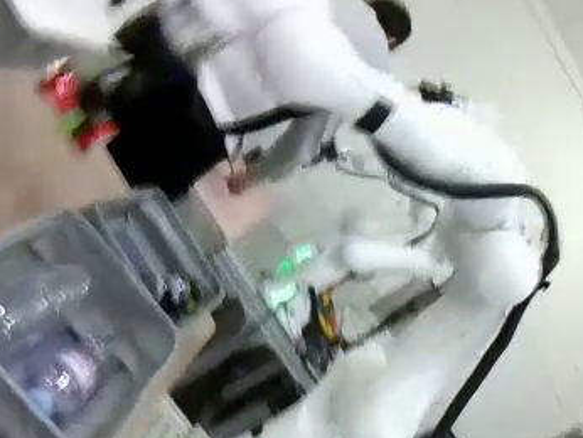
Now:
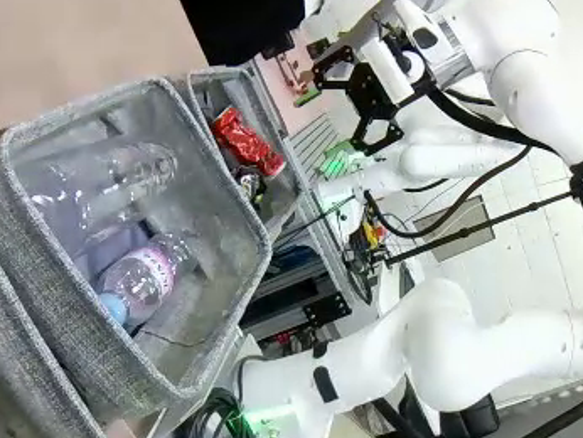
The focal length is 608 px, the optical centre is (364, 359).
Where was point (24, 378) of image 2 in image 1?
out of view
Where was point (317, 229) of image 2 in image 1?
[269, 328]
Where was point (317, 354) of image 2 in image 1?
[255, 434]
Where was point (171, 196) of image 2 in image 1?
[91, 306]
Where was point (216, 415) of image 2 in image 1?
out of view
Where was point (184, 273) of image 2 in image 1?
[112, 371]
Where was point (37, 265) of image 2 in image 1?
out of view
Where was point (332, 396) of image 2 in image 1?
out of view
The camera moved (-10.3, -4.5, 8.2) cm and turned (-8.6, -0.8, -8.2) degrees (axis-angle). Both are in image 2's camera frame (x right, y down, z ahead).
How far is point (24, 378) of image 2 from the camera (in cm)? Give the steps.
In image 1: out of view, so can't triangulate
Depth by eye ≈ 31.4 cm
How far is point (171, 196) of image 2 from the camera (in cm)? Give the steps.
In image 1: (91, 306)
Lens distortion: too large to triangulate
Depth by eye ≈ 59.0 cm
